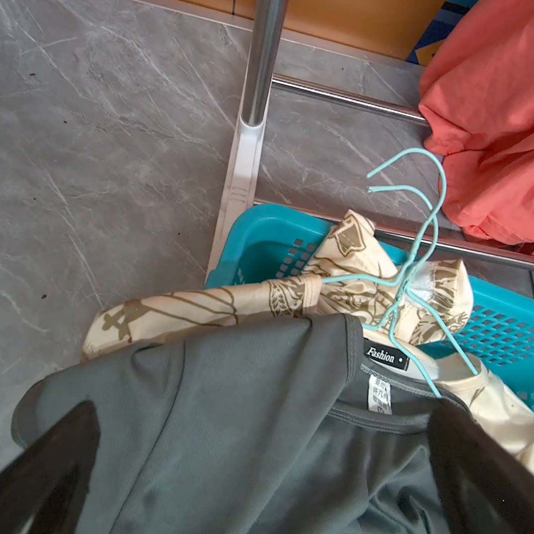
Query: Across and up/down, how far is the grey t-shirt @ [238, 427] from where the TCP is pointing? Answer in metres. No need to be exact.
Result: 0.02 m to the left and 0.10 m down in the gripper frame.
Query: Distance of the grey t-shirt @ [238, 427] from the lens? Answer in metres. No need to be exact.
Result: The grey t-shirt @ [238, 427] sits about 0.20 m away.
Query: Sideways adjustment for the cream patterned cloth @ [359, 253]? Answer in metres. No need to be exact.
Result: 0.07 m to the right.
Query: How far in the gripper's pointing direction does the cream patterned cloth @ [359, 253] lie beyond the fingertips? Answer in metres. No need to be exact.
Result: 0.15 m or so.
